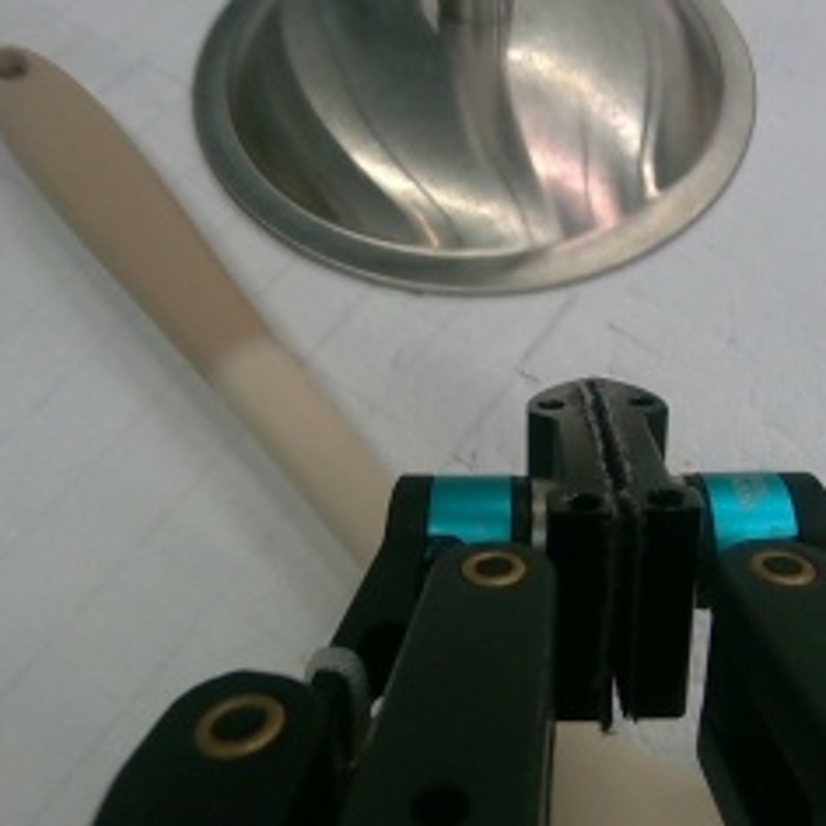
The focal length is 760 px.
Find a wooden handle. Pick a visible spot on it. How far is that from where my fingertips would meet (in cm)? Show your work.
Where the fingertips would meet: at (570, 462), depth ≈ 11.2 cm
Wooden handle: at (99, 183), depth ≈ 17.4 cm
Forward = object depth − fingertip depth = 17.4 − 11.2 = 6.2 cm
Right of the fingertips ≈ -10.3 cm
Down from the fingertips ≈ -6.0 cm
Total distance = √(forward² + right² + down²) = √(6.2² + (-10.3)² + (-6.0)²) = 13.4 cm
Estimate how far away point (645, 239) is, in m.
0.177
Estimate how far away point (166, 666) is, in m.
0.135
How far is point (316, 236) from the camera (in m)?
0.176
